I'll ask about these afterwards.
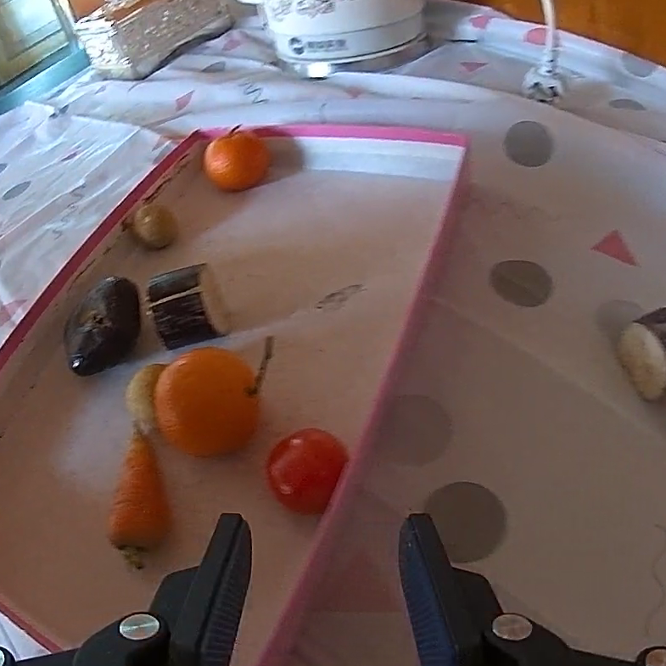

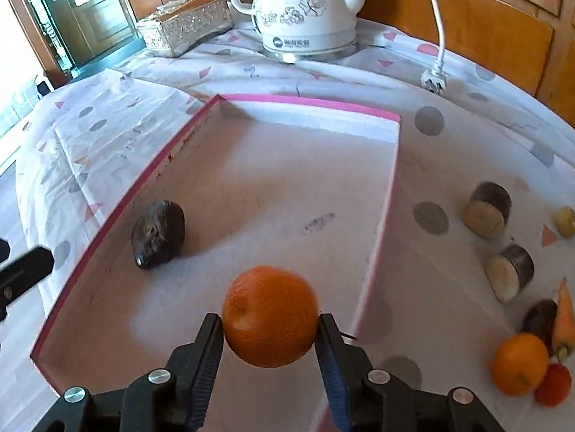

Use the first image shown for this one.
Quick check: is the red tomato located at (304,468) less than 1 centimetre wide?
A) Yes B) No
B
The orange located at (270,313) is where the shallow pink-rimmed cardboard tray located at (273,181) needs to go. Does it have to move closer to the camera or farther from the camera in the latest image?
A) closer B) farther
A
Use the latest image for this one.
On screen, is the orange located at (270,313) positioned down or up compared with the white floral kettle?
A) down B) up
A
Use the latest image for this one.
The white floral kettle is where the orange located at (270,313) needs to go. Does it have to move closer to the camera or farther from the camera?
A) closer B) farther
B
